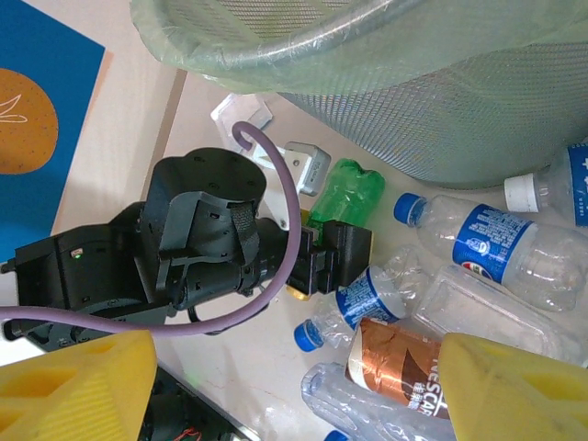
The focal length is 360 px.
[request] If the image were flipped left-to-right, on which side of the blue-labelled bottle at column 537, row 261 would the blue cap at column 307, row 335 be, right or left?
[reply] Right
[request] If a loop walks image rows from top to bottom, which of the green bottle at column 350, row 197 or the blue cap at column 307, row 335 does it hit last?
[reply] The blue cap
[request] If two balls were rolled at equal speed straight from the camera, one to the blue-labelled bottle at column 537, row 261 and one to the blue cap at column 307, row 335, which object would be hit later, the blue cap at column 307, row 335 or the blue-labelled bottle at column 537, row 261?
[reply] The blue cap
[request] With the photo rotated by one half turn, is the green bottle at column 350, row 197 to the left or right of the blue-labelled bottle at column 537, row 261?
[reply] Right
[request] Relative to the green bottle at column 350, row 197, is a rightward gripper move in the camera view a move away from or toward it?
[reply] Toward
